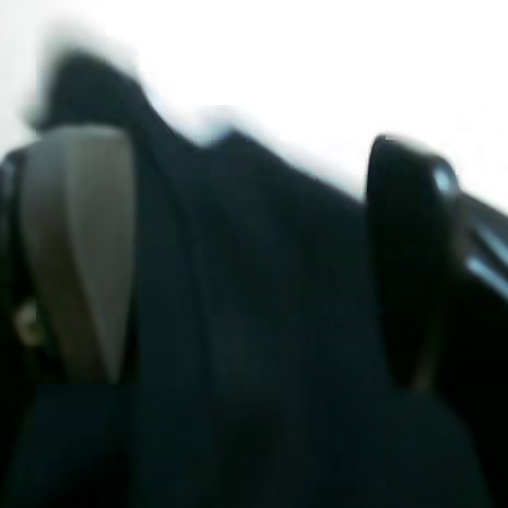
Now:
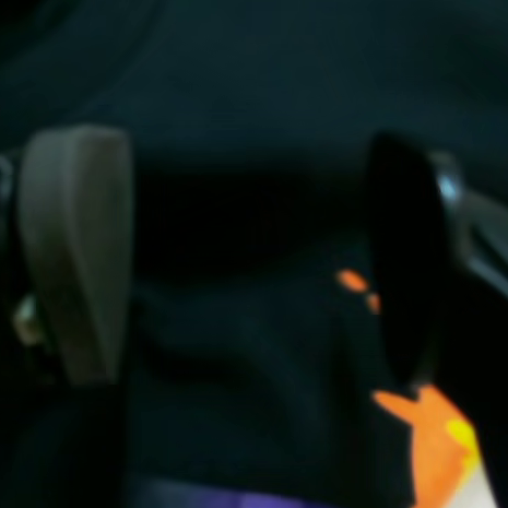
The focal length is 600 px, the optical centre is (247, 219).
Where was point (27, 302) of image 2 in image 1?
on the gripper
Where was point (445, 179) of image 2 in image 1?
on the gripper
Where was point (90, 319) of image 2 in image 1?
on the gripper
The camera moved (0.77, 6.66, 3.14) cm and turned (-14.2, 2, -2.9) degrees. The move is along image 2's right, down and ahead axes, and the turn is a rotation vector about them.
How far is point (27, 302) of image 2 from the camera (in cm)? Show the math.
Match in image 1: it moves with the camera, so can't triangulate
Estimated depth ≈ 8.5 cm
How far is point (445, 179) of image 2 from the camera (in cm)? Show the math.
Match in image 1: it moves with the camera, so can't triangulate
Estimated depth ≈ 8.6 cm
